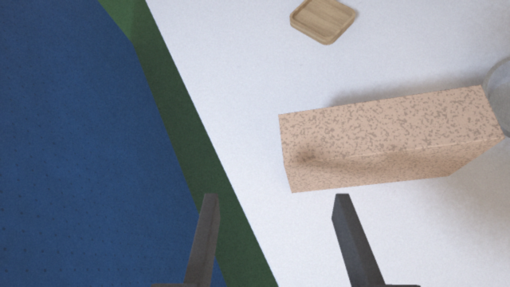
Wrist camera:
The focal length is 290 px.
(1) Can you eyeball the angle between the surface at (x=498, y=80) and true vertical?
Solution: 29 deg
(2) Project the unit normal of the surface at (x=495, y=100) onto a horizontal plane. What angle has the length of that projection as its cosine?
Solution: 90 deg
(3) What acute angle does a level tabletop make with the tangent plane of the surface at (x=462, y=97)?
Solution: 0 deg
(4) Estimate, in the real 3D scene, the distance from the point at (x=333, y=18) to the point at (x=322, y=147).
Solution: 26.8cm
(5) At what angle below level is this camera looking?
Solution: 65 deg
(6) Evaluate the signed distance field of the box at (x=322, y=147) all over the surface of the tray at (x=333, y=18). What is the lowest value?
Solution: 15.9cm
